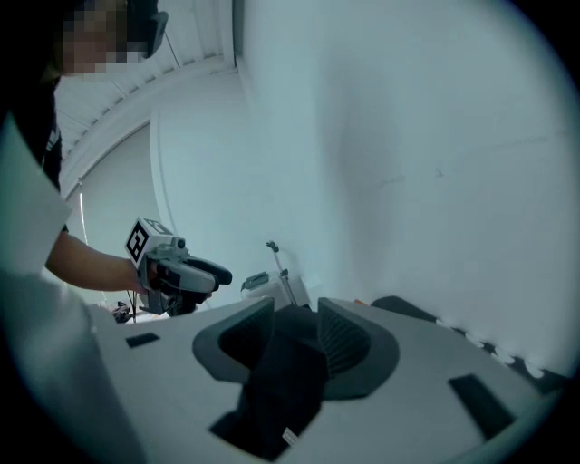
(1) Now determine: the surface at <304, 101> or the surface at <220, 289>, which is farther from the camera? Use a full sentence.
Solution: In terms of distance to the camera, between the surface at <304, 101> and the surface at <220, 289> the larger belongs to the surface at <220, 289>.
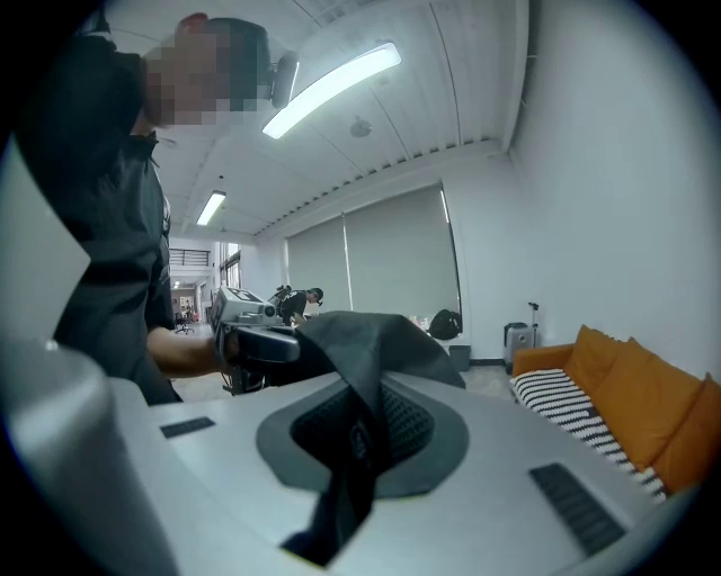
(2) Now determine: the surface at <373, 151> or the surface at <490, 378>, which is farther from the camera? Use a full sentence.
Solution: In terms of distance to the camera, between the surface at <373, 151> and the surface at <490, 378> the larger belongs to the surface at <373, 151>.
